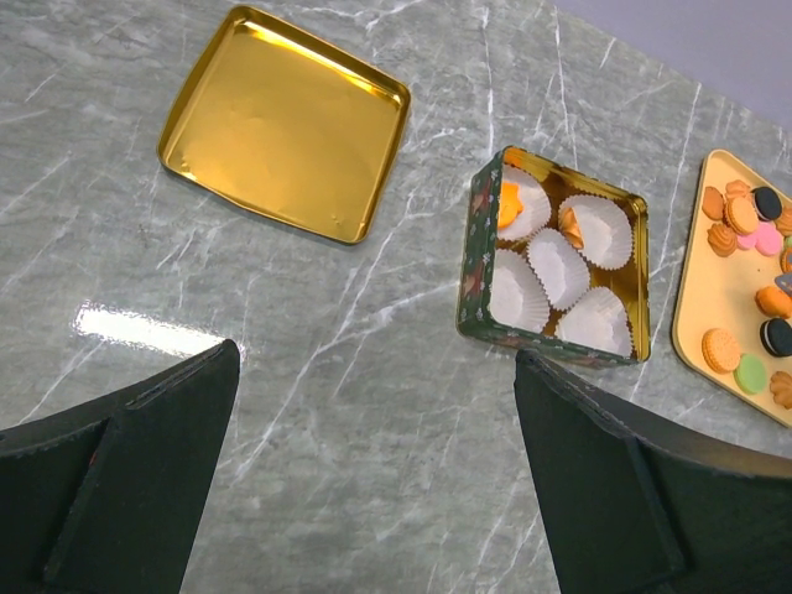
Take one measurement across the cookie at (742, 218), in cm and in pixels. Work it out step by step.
Actual size ≈ 4.7 cm
Edges: (735, 197), (747, 233)
Size in pixels = √((747 − 735)² + (233 − 197)²) = 38 px
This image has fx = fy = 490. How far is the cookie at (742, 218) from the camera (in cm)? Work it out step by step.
Distance from the camera = focal length × actual size ÷ size in pixels = 490 × 4.7 ÷ 38 = 60.6 cm
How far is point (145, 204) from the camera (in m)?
0.360
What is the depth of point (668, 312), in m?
0.527
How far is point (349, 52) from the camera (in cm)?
46.0
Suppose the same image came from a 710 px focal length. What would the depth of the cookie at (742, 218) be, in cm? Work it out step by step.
Distance from the camera = focal length × actual size ÷ size in pixels = 710 × 4.7 ÷ 38 = 87.8 cm
